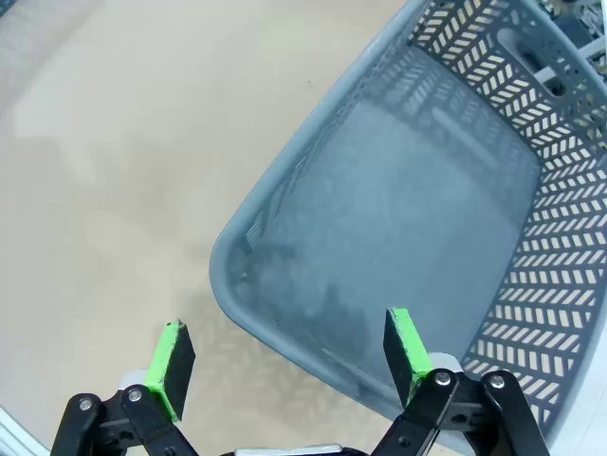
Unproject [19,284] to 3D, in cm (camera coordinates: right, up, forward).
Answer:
(-23.0, -3.9, 21.0)

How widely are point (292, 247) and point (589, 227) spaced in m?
0.245

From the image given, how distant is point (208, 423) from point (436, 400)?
205 mm

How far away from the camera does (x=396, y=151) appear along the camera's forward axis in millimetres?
277

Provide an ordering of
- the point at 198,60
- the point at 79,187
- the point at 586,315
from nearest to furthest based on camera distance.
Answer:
the point at 586,315, the point at 79,187, the point at 198,60

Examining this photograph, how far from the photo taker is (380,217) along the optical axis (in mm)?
267

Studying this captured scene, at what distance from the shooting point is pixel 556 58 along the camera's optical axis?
0.682 feet

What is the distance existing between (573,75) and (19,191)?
0.483 meters

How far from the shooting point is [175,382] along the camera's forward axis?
10.2 centimetres

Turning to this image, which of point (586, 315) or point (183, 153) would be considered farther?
point (183, 153)

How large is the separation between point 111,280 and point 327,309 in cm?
16.3

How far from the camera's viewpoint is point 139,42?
0.251 metres

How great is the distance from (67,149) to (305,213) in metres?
0.203

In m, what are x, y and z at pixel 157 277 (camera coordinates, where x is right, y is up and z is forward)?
(-0.106, -0.030, 0.235)

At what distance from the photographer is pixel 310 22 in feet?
0.929

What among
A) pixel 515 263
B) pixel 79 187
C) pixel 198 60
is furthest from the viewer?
pixel 515 263

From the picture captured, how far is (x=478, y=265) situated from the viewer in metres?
0.281

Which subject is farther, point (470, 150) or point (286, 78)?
point (470, 150)

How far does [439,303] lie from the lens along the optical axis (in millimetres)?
269

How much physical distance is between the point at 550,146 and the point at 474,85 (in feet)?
0.343

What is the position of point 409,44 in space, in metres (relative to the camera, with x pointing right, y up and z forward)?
(0.104, 0.190, 0.294)

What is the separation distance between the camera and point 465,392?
3.43 inches
